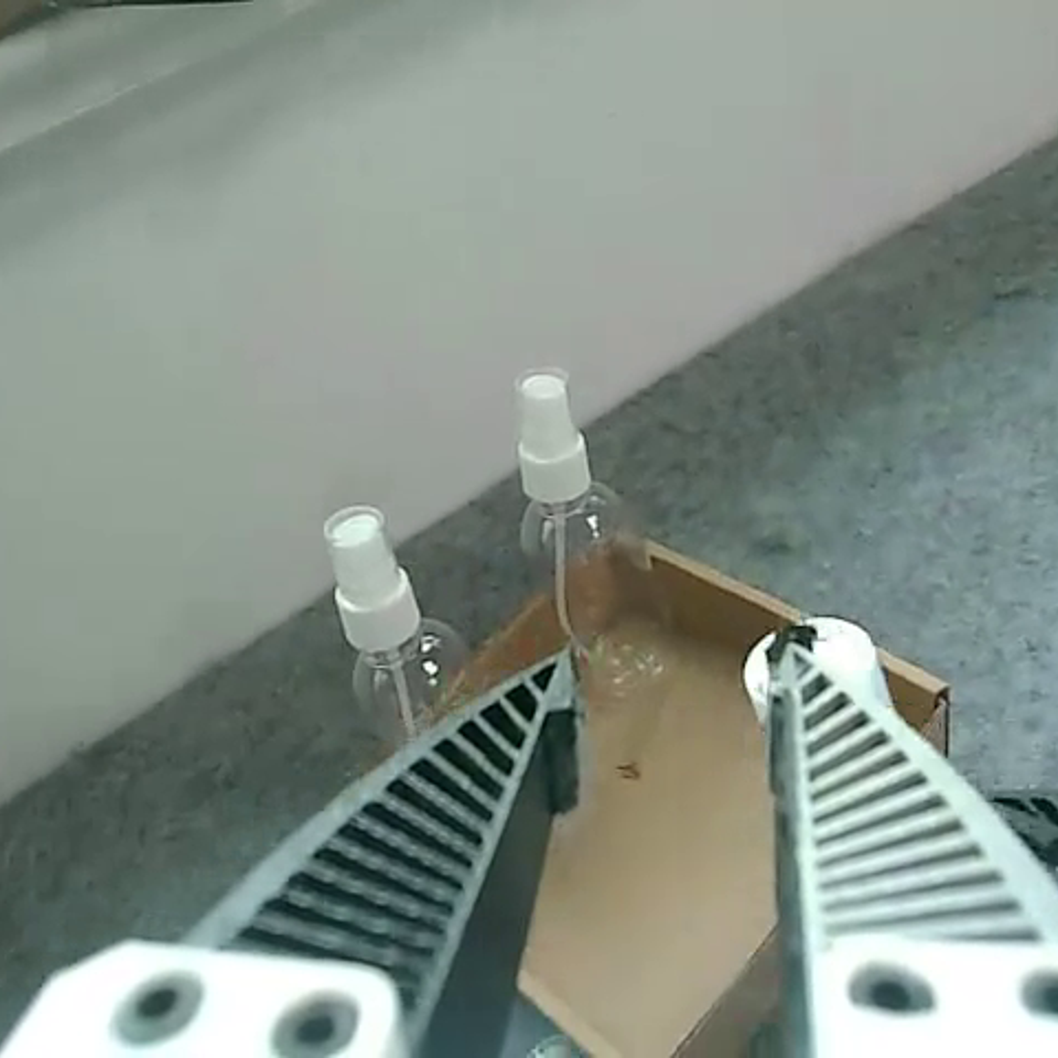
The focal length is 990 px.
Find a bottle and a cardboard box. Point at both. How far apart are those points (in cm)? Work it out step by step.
Bottle: at (585, 541), depth ≈ 35.7 cm
Cardboard box: at (653, 953), depth ≈ 33.0 cm
Gap in the image plane ≈ 13.8 cm
Depth gap = 35.7 - 33.0 = 2.7 cm
Distance = √(gap in the image plane² + depth gap²) = √(13.8² + 2.7²) = 14.1 cm
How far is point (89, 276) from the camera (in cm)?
37.5
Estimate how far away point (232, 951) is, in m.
0.082
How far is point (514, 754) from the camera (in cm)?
11.4
